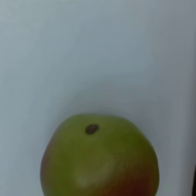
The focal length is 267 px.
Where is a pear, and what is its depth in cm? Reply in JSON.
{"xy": [100, 164], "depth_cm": 14.0}
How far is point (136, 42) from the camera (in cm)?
18.6
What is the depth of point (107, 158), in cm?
14.0
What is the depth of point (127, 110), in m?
0.201
